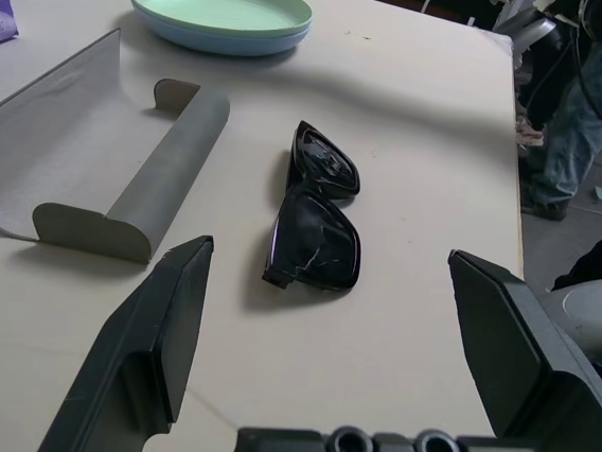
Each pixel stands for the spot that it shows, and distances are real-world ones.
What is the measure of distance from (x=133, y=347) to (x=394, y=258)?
203mm

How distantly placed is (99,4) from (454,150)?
423mm

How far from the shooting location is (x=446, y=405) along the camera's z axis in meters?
0.19

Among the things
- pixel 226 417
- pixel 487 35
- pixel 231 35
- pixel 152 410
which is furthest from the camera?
pixel 487 35

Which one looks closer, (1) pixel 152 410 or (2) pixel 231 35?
(1) pixel 152 410

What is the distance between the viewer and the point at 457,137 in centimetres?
39.5

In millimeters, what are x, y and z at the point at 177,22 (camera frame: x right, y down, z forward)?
(-118, -194, 400)

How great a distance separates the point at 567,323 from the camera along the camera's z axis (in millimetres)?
410

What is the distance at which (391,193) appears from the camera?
309 millimetres

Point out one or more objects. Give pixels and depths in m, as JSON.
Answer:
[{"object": "pale-blue plate", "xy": [220, 38], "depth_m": 0.405}]

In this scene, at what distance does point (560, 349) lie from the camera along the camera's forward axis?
81 mm

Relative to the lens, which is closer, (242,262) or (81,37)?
(242,262)

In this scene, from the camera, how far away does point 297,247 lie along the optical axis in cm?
22.4

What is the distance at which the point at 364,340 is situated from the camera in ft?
0.69

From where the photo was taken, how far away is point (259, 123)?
34.7 cm

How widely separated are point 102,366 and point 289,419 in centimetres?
12.1

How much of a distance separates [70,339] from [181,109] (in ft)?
0.67

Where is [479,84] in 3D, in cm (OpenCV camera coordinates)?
(21.5, -17.0, 51.0)
